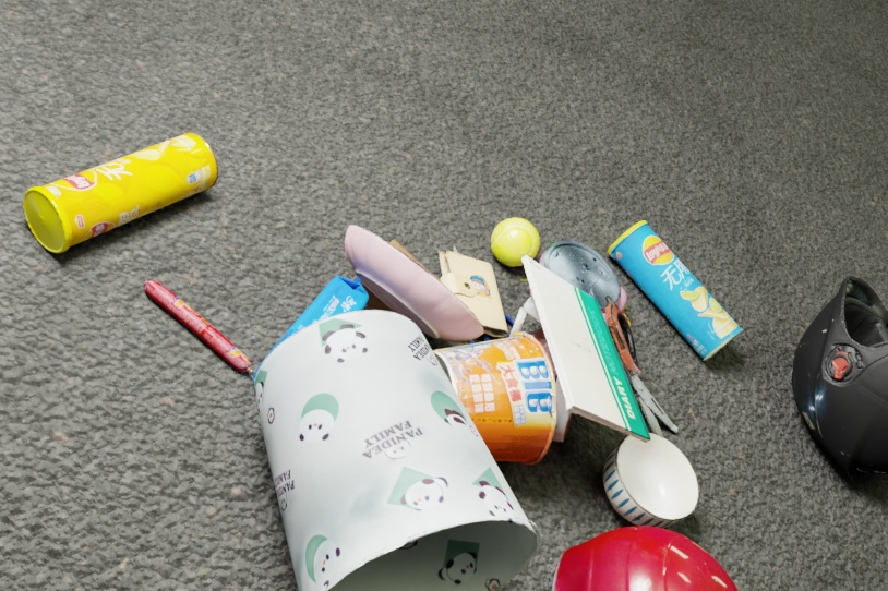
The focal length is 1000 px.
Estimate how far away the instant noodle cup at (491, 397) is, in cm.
110.8
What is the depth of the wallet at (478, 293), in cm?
125.7
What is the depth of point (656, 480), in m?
1.157
